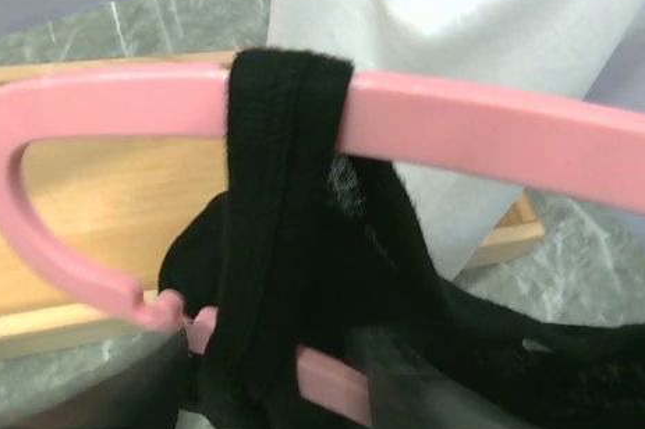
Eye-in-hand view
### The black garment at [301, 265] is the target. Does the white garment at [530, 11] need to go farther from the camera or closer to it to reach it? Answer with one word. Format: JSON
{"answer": "closer"}

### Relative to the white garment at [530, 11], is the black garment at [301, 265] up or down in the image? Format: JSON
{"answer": "down"}

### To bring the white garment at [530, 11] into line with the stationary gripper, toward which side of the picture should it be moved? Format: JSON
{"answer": "left"}

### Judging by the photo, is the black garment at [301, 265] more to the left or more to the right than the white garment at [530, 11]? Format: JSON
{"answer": "left"}

